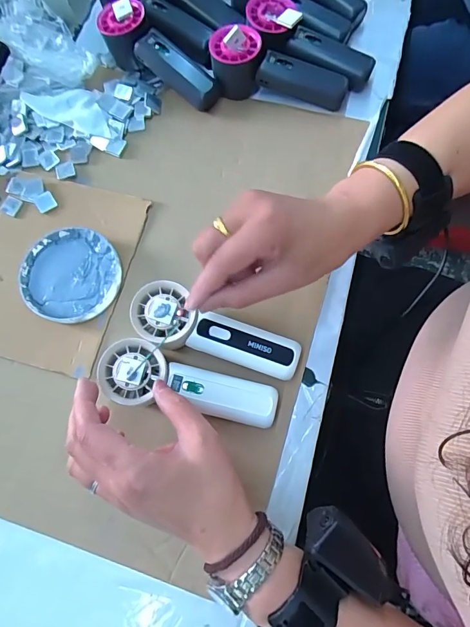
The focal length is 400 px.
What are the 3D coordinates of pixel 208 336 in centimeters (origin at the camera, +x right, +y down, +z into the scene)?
(-2.4, 2.1, 36.1)

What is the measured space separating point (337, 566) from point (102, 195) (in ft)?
1.373

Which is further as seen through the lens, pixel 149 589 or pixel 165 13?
pixel 165 13

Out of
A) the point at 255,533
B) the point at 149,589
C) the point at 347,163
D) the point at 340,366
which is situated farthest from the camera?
the point at 340,366

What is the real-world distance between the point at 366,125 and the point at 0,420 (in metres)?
0.499

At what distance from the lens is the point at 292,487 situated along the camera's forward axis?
0.355 m

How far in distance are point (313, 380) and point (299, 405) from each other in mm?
29

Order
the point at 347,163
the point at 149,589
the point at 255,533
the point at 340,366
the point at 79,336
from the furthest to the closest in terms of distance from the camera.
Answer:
the point at 340,366 → the point at 347,163 → the point at 79,336 → the point at 149,589 → the point at 255,533

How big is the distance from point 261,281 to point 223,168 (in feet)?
0.727

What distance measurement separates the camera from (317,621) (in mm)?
257

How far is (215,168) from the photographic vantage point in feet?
1.507

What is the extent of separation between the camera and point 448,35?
27.28 inches

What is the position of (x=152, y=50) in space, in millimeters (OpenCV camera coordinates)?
(-94, -299, 452)

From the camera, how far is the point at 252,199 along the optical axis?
0.277 meters

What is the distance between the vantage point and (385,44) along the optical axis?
1.609ft

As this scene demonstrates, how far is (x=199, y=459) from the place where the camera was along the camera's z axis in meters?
0.277

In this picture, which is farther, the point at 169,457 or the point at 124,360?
the point at 124,360

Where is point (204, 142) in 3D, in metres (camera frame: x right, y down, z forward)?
(-0.036, -0.201, 0.466)

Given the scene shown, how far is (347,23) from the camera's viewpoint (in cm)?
47.0

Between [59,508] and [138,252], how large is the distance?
0.850 ft

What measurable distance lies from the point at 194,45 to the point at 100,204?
0.227m

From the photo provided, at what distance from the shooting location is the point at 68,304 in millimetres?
404
